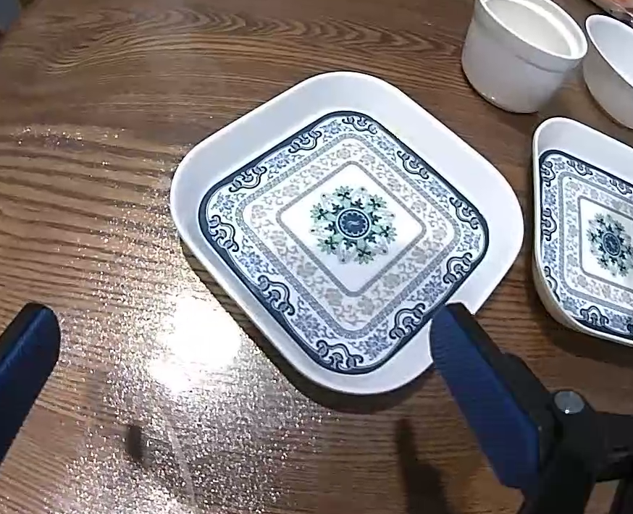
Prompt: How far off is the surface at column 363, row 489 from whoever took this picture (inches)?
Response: Its depth is about 6.6 inches.

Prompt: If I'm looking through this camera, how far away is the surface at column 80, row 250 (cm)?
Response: It's roughly 19.5 centimetres from the lens.

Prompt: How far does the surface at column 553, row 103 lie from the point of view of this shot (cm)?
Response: Roughly 29.3 centimetres.

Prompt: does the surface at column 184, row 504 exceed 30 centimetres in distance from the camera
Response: Nope.

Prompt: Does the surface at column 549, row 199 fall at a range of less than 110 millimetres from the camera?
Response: Nope.

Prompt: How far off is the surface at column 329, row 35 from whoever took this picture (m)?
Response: 0.291 metres, roughly.

